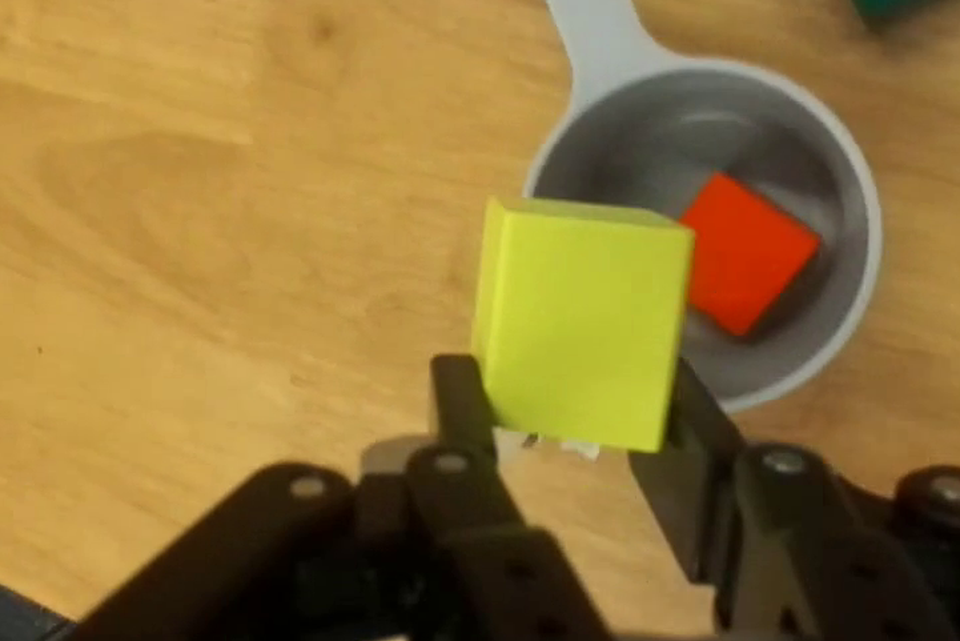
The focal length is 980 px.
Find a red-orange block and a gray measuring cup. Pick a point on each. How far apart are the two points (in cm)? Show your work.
Red-orange block: pixel (756, 245), depth ~ 25.8 cm
Gray measuring cup: pixel (674, 119), depth ~ 28.2 cm
Gap across the image ~ 4.1 cm
Depth gap = 28.2 - 25.8 = 2.4 cm
Straight-line distance = sqrt(gap across the image**2 + depth gap**2) = sqrt(4.1**2 + 2.4**2) = 4.8 cm
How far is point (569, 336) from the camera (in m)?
0.15
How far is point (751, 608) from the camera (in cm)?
11.8
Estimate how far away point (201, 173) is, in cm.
36.2
